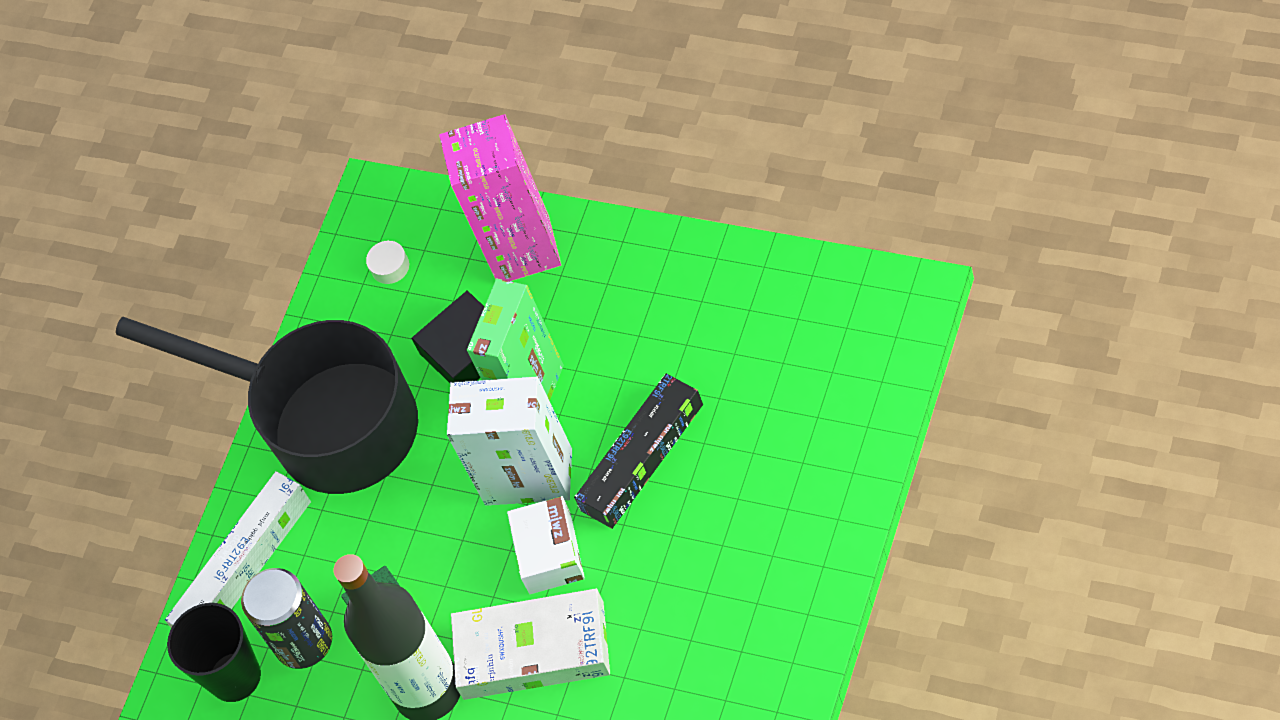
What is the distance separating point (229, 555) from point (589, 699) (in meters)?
0.433

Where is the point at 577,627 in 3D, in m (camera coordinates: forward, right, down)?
(3.320, -0.065, 0.280)

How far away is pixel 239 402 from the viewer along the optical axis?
4.676 meters

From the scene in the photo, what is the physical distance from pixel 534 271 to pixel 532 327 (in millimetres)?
186

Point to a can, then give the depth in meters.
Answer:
(286, 618), 3.299 meters

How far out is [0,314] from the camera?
15.880 feet

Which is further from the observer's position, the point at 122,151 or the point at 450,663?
the point at 122,151

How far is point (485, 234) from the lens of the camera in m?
3.498

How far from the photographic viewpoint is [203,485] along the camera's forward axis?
4619 millimetres

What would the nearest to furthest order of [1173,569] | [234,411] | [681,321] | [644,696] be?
1. [644,696]
2. [681,321]
3. [1173,569]
4. [234,411]

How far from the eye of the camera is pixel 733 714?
3275mm

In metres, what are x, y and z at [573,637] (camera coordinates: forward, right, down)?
(3.315, -0.069, 0.290)

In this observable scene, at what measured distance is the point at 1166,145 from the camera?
457.1 cm

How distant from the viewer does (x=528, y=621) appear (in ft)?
10.942

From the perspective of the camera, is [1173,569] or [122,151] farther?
[122,151]

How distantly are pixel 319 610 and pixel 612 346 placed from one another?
441mm

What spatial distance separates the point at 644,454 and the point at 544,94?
1.526 metres

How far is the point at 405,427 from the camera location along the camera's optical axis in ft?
11.412
